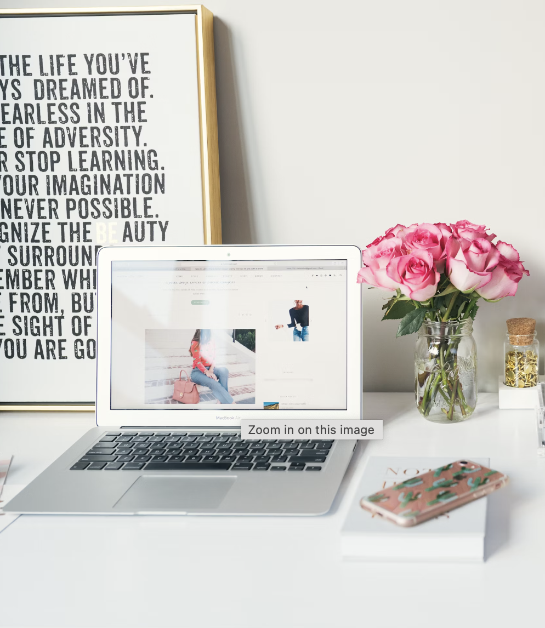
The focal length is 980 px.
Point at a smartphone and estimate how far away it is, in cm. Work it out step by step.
Position in the image: (433, 493)
Edge pixels: (364, 509), (505, 475)
Size in the image = √((505 − 364)² + (509 − 475)²) = 145 px
Physical size ≈ 13.5 cm
Distance = focal length × physical size / size in the image = 980 × 13.5 / 145 = 91.2 cm
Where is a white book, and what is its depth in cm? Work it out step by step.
Position in the image: (415, 538)
Edge pixels: (348, 512), (484, 530)
Size in the image = √((484 − 348)² + (530 − 512)²) = 137 px
Physical size ≈ 12.2 cm
Distance = focal length × physical size / size in the image = 980 × 12.2 / 137 = 87.3 cm
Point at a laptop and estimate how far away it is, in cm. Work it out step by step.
Position in the image: (213, 383)
Edge pixels: (11, 512), (358, 261)
Size in the image = √((358 − 11)² + (512 − 261)²) = 428 px
Physical size ≈ 50.6 cm
Distance = focal length × physical size / size in the image = 980 × 50.6 / 428 = 115.9 cm
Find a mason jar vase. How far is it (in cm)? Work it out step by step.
Position in the image: (446, 371)
Edge pixels: (446, 322), (446, 422)
Size in the image = 422 − 322 = 100 px
Physical size ≈ 12.0 cm
Distance = focal length × physical size / size in the image = 980 × 12.0 / 100 = 117.6 cm
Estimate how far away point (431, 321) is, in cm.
116.5
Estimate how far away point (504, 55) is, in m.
1.217
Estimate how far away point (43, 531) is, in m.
0.940
